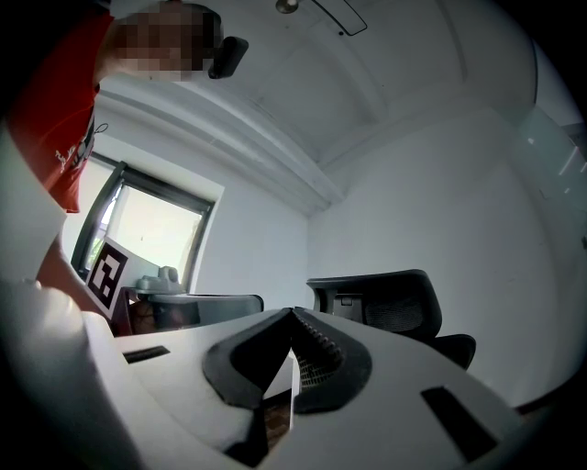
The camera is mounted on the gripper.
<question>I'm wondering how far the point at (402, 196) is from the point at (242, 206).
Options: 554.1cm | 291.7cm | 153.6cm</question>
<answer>153.6cm</answer>
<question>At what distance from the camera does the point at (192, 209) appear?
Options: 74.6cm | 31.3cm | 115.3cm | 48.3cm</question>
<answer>115.3cm</answer>
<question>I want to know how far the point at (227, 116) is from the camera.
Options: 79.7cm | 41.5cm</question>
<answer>79.7cm</answer>
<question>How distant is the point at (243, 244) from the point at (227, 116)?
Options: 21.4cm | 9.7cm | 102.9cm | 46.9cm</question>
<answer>102.9cm</answer>
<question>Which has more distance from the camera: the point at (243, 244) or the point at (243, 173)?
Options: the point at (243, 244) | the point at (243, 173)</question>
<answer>the point at (243, 173)</answer>
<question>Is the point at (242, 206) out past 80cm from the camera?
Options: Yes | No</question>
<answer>Yes</answer>
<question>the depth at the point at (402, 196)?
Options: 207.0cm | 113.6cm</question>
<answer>113.6cm</answer>
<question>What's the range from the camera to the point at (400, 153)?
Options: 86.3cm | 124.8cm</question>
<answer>124.8cm</answer>
